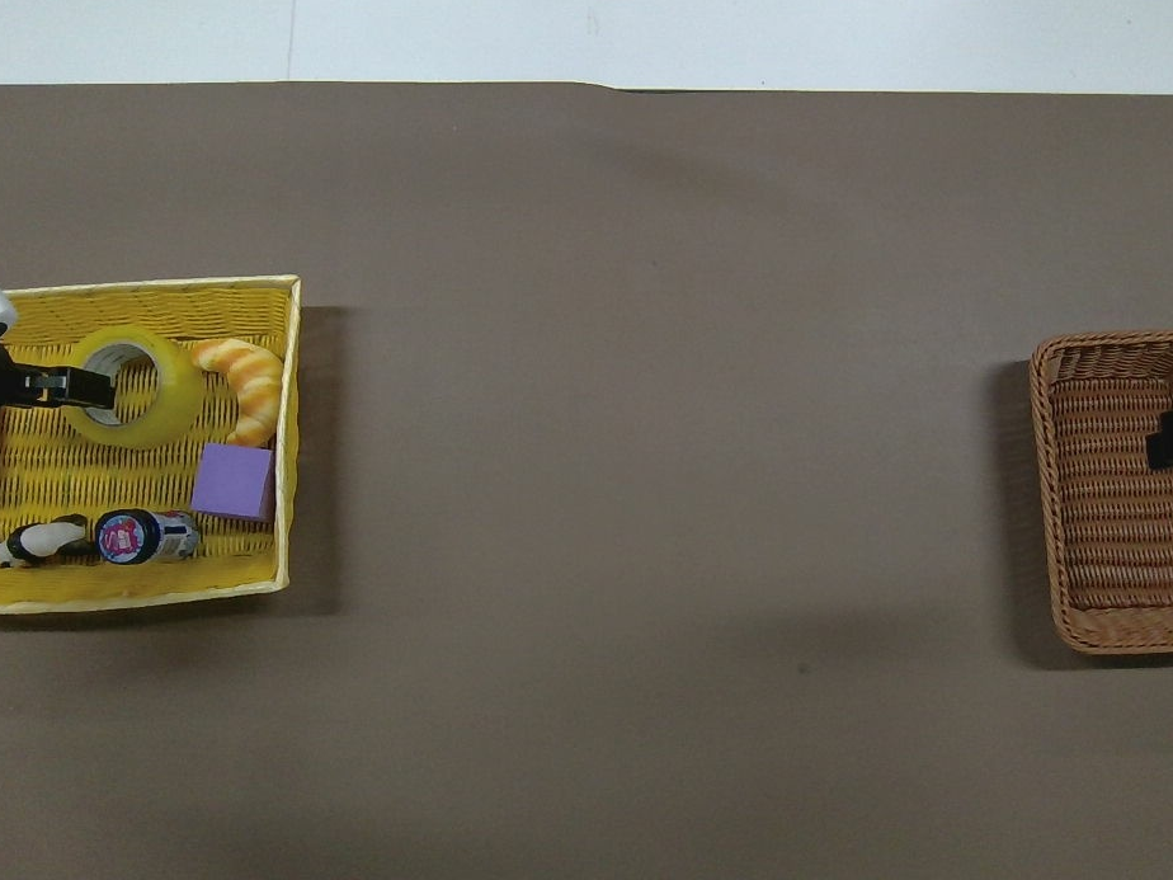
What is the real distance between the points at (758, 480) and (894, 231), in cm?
30.0
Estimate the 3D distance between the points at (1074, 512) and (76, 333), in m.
1.001
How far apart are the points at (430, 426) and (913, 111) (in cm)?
60.8
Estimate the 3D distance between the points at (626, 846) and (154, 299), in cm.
69.5
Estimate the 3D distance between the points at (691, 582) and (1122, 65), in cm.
72.7
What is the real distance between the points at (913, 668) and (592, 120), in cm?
64.7
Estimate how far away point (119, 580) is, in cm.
81.0
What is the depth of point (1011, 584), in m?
0.861
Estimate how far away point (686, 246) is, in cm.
90.7
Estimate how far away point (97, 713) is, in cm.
82.4
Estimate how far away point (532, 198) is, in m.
0.917
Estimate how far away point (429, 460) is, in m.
0.875
